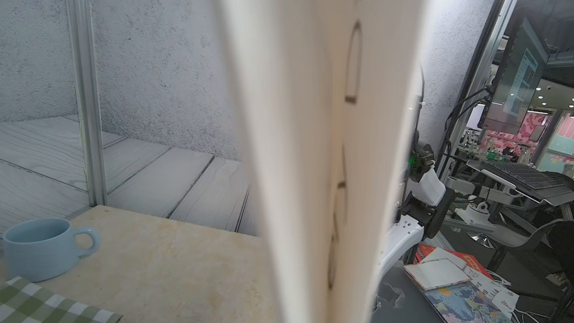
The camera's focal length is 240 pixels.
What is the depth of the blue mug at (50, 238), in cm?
47.2
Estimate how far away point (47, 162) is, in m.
0.59
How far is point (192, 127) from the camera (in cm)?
69.9
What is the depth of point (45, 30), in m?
0.54
